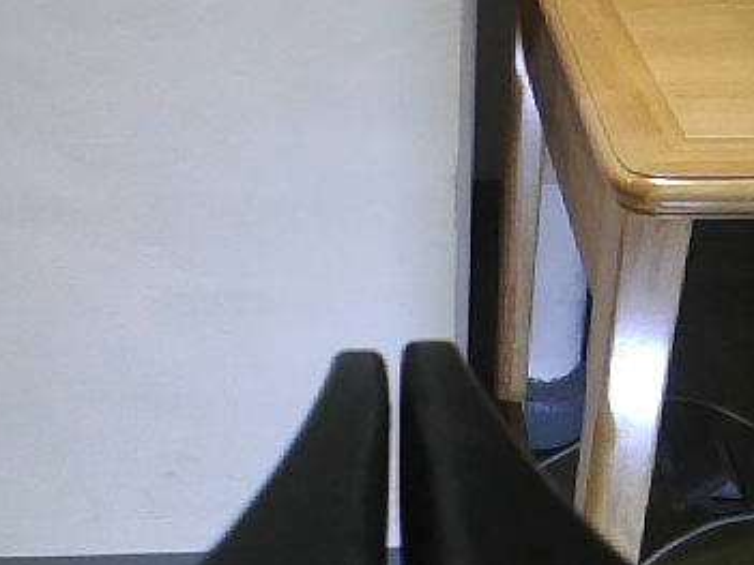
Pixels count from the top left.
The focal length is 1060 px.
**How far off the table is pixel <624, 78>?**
0.0 cm

